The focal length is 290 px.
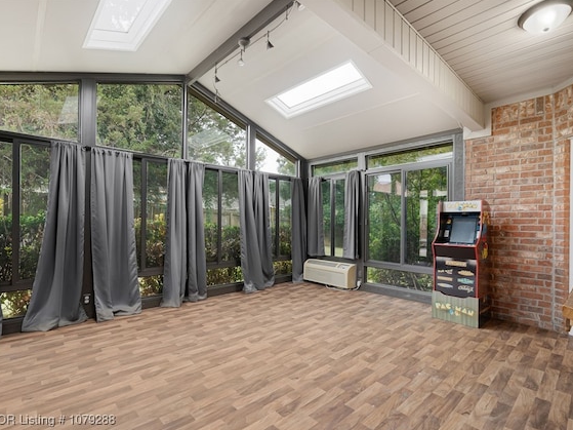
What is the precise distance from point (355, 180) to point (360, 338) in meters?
2.88

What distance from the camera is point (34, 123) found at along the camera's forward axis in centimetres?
339

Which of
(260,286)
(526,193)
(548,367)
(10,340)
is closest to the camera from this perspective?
(548,367)

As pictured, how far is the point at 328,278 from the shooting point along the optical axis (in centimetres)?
539

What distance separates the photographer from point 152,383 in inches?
87.7

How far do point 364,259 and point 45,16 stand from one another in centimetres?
504

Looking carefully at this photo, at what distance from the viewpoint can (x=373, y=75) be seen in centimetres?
352

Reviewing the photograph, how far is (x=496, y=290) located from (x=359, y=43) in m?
3.45

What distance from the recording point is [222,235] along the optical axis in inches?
198

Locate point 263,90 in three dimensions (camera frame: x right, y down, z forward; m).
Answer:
(-0.34, -1.84, 4.34)

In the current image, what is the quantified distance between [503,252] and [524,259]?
206mm

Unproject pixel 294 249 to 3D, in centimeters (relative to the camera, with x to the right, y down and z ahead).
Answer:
(16, 69, 587)

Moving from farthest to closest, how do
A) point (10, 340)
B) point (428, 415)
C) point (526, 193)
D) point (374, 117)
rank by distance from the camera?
point (374, 117) → point (526, 193) → point (10, 340) → point (428, 415)

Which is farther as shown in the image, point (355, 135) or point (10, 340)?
point (355, 135)

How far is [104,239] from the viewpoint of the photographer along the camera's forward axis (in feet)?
11.9

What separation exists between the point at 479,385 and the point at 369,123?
3485mm

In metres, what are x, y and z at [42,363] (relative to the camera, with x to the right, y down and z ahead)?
(-2.10, 1.28, 2.52)

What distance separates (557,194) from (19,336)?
238 inches

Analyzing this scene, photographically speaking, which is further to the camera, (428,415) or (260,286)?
(260,286)

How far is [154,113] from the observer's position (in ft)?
13.9

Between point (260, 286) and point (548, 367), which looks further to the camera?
point (260, 286)

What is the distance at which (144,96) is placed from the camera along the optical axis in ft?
13.7

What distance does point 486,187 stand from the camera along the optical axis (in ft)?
12.6
